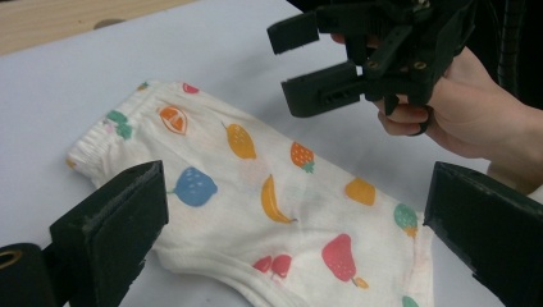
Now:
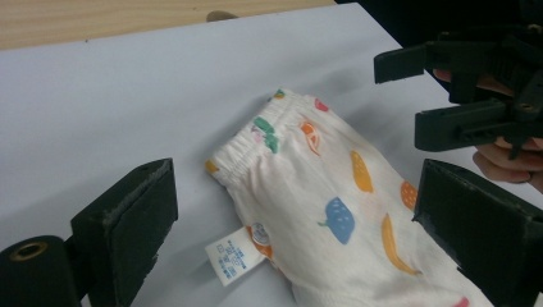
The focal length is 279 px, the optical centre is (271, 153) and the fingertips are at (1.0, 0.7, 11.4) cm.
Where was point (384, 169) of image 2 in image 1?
[271, 135]
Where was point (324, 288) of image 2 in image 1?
[170, 246]
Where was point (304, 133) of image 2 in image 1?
[161, 117]
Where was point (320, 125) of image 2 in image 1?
[186, 107]
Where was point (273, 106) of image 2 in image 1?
[132, 98]
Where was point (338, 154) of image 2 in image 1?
[210, 129]
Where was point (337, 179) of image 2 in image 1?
[211, 152]
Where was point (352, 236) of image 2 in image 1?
[213, 198]
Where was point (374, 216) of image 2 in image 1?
[256, 179]
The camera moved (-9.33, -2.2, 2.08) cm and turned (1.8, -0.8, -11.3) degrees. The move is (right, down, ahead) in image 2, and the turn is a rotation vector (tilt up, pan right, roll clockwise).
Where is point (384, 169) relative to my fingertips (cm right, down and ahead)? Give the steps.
Match in image 1: (271, 135)
Lens distortion: small
With the camera's turn undone = (271, 135) rotated by (-1.8, 0.8, 11.3) degrees = (278, 144)
Disparity in x = 278 - 384 = -106 px
Pixels from centre = 278 - 271 = 7 px
Depth = (focal length * move right - pixels from centre * move ahead) / disparity = (279 * (-9.33) - 7 * 2.08) / (-106) = (-2603.07 - 14.56) / (-106) = -2617.63 / (-106) = 24.7 cm
Right of the camera = (x - centre x) * depth / focal length = (384 - 271) * 24.7 / 279 = 10.0 cm
Down from the camera = (y - centre y) * depth / focal length = (169 - 153) * 24.7 / 279 = 1.4 cm
From the fingertips = (right, down, depth) - fingertips = (10.0, 1.4, 24.7) - (1.0, 0.7, 11.4) = (9.0, 0.7, 13.3) cm
Is that point where the fingertips would close? no
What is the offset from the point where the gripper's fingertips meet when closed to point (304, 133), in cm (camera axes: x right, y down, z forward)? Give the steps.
Match in image 1: (161, 117)
Lens distortion: small
With the camera's turn undone = (161, 117) rotated by (-1.8, 0.8, 11.3) degrees = (174, 106)
Disparity in x = 174 - 304 = -130 px
Pixels from centre = 174 - 271 = -97 px
Depth = (focal length * move right - pixels from centre * move ahead) / disparity = (279 * (-9.33) - (-97) * 2.08) / (-130) = (-2603.07 - (-201.76)) / (-130) = -2401.31 / (-130) = 18.5 cm
Right of the camera = (x - centre x) * depth / focal length = (304 - 271) * 18.5 / 279 = 2.2 cm
Down from the camera = (y - centre y) * depth / focal length = (133 - 153) * 18.5 / 279 = -1.3 cm
From the fingertips = (right, down, depth) - fingertips = (2.2, -1.3, 18.5) - (1.0, 0.7, 11.4) = (1.2, -2.0, 7.1) cm
Is that point where the fingertips would close? no
